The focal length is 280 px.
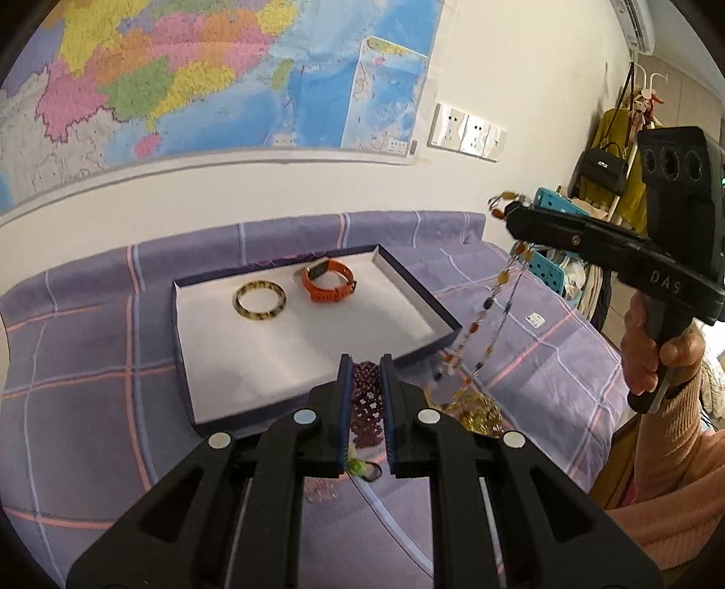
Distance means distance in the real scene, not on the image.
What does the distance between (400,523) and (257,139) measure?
1.455 ft

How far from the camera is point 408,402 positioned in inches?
3.54

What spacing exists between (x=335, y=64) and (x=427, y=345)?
1.249ft

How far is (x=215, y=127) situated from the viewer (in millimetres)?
266

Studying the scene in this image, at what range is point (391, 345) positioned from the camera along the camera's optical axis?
0.31 metres

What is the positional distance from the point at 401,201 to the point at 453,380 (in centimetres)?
35.6

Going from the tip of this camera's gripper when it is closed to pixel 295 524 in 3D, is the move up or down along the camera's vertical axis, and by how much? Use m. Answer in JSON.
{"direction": "down", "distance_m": 0.016}

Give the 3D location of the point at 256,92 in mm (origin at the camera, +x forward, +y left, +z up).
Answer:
(263, 135, 251)

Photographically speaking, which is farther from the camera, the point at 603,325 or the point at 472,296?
the point at 603,325

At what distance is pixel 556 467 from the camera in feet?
0.17

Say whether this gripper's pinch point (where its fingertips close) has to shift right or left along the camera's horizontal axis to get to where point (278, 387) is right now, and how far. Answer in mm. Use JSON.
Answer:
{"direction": "left", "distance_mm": 79}

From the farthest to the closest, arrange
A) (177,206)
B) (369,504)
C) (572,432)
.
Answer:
(177,206), (572,432), (369,504)

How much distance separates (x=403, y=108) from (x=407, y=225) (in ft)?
0.74

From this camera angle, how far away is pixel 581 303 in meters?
0.96

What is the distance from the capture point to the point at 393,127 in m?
0.40

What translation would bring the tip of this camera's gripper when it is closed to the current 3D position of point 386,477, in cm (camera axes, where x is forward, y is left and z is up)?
(6.4, -1.9, -11.9)

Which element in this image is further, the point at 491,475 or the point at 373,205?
the point at 373,205

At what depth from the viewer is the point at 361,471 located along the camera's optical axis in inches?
7.48

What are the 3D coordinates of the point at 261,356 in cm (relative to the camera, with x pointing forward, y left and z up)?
(26.1, 10.3, -6.4)

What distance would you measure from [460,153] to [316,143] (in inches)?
12.57

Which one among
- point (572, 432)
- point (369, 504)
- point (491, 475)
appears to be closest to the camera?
point (491, 475)

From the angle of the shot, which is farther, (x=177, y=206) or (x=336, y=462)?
(x=177, y=206)

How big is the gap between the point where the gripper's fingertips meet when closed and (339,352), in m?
0.16

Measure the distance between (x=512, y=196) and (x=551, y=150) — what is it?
88.1 cm

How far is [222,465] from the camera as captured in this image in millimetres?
56

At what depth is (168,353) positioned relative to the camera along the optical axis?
232 mm

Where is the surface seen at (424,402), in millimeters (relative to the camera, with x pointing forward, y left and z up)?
(90, -21, -38)
